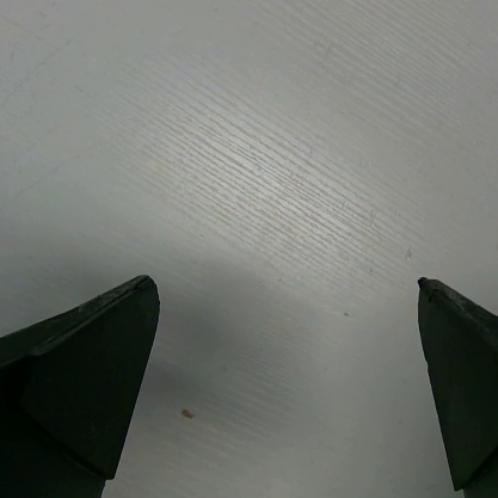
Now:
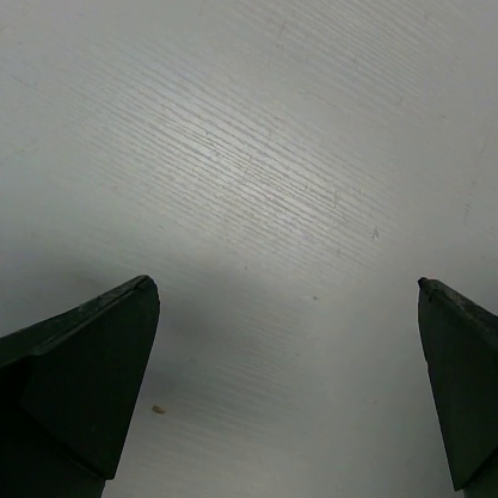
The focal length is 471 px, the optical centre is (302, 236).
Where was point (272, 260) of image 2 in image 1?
[307, 274]
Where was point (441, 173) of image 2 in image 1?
[476, 198]
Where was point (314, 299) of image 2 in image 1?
[345, 314]
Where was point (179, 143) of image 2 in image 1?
[224, 156]
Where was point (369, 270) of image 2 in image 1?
[400, 290]
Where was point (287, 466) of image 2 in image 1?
[308, 480]
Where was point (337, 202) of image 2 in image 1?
[372, 221]
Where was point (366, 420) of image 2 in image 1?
[389, 440]
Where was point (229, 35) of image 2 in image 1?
[278, 55]
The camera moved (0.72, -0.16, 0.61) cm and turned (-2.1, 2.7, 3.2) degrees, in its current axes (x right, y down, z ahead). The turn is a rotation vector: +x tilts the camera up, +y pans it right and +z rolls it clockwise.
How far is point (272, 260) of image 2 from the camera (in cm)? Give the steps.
Same point in image 1: (307, 274)
Lens distortion: small
With the camera's turn undone = (307, 274) rotated by (2.1, -2.7, -3.2) degrees = (286, 257)
Parallax in x = 286 − 272 = 14 px
Pixels from centre = 286 − 302 = -16 px
Depth = (focal length × move right − pixels from centre × move ahead) / parallax = (471 × 0.72 − (-16) × 0.61) / 14 = (339.12 − (-9.76)) / 14 = 348.88 / 14 = 24.9 cm
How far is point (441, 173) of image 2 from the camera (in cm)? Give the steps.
Same point in image 1: (476, 198)
Lens distortion: small
With the camera's turn undone = (476, 198) rotated by (2.1, -2.7, -3.2) degrees = (449, 172)
Parallax in x = 449 − 441 = 8 px, too small to triangulate
Estimated depth ≈ 28.7 cm
